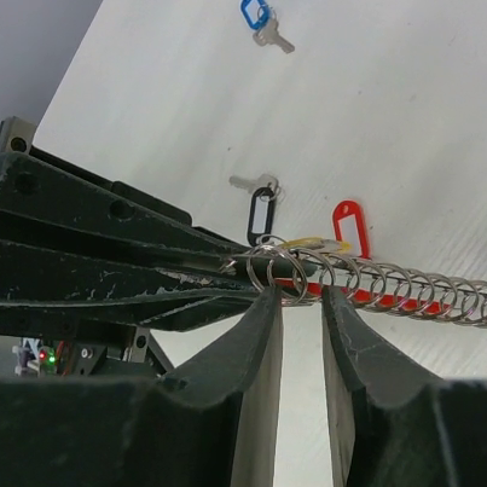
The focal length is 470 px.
Q: Hey, is the hand aimed at the blue-tagged key located at column 255, row 10 to within about 3.7 cm?
A: no
Q: What's the range from the camera to the blue-tagged key located at column 255, row 10? No need to be exact.
A: 42 cm from the camera.
